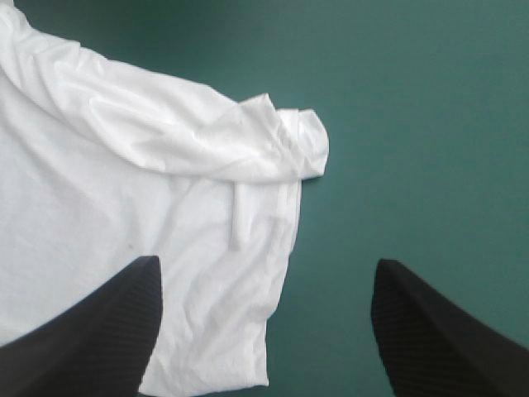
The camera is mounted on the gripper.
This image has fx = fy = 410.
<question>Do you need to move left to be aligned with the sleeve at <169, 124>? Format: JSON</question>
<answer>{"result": true}</answer>
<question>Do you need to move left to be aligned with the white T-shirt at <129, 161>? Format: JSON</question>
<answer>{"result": true}</answer>
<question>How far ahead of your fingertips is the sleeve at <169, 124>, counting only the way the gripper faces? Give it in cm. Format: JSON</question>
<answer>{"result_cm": 29.2}</answer>
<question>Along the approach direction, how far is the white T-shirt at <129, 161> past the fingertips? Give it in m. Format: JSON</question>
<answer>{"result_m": 0.269}</answer>
